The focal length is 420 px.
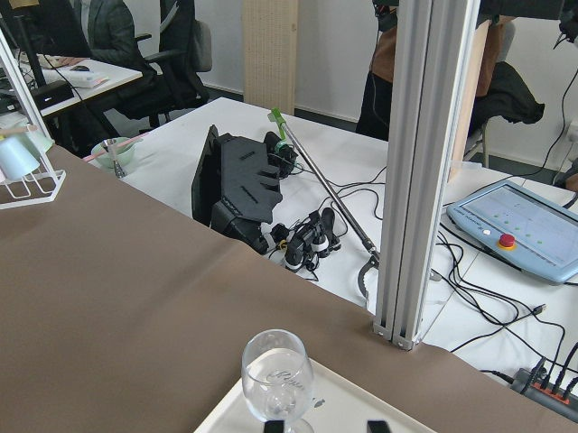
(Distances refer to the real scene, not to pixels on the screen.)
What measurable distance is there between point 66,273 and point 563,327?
947 mm

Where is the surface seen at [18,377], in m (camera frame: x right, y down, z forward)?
(-0.424, 0.254, 0.648)

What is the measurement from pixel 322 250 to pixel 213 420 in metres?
0.408

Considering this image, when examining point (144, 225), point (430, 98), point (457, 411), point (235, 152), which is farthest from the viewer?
point (235, 152)

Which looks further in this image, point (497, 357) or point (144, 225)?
point (144, 225)

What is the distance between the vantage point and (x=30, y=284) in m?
0.809

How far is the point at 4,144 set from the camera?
3.122 ft

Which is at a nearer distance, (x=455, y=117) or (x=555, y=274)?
(x=455, y=117)

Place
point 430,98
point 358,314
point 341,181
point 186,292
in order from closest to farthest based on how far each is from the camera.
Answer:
point 430,98 → point 358,314 → point 186,292 → point 341,181

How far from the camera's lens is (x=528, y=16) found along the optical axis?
2.727 ft

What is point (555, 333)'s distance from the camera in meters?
0.750

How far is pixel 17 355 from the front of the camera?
68.0cm

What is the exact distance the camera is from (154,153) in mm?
1409

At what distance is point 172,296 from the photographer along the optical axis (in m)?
0.755

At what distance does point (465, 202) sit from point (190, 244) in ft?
2.179

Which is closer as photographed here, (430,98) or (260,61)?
(430,98)

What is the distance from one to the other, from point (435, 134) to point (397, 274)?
8.23 inches

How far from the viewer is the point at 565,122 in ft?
7.079

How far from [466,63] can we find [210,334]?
536mm

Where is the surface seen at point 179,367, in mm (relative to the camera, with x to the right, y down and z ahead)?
(-170, 234, 640)

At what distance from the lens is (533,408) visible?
545 millimetres

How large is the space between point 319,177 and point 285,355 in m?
0.726

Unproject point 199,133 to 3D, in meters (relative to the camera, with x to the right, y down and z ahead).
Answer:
(-0.328, -0.297, 1.508)
